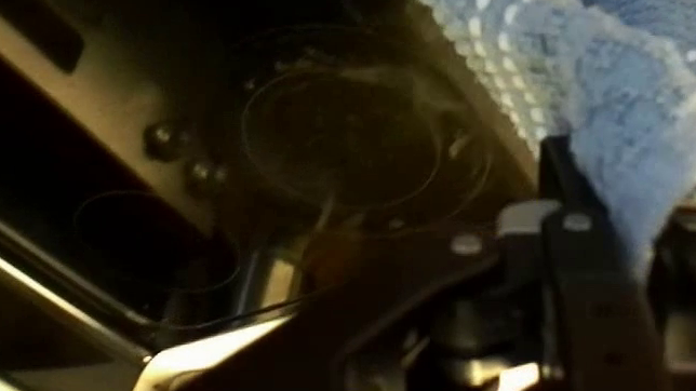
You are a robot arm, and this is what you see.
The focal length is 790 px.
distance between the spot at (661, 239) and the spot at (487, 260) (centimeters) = 3.2
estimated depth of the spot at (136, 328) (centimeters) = 88.0
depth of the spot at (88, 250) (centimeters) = 84.5
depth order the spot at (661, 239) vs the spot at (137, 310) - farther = spot at (137, 310)
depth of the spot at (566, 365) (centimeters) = 8.9
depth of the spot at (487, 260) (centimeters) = 12.0
